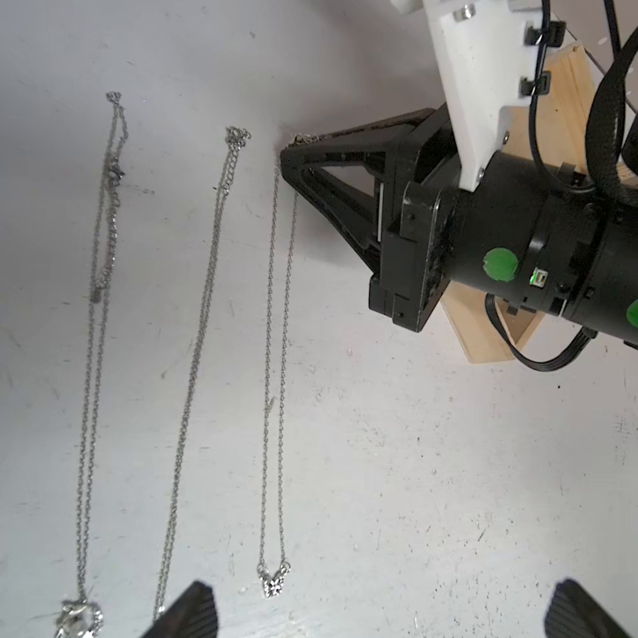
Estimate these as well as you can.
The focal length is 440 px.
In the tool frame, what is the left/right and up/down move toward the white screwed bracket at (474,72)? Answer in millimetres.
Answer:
33 millimetres to the right / 101 millimetres up.
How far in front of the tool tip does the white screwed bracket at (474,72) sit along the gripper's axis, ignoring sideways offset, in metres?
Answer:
Approx. 0.12 metres.
